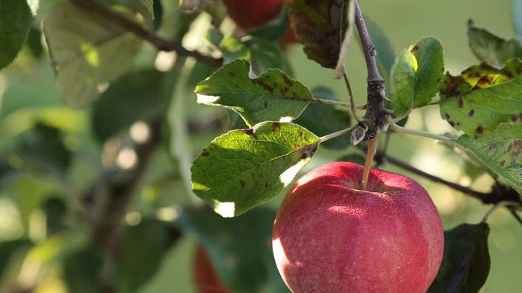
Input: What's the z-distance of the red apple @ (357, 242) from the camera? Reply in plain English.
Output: The red apple @ (357, 242) sits about 51.8 centimetres away.
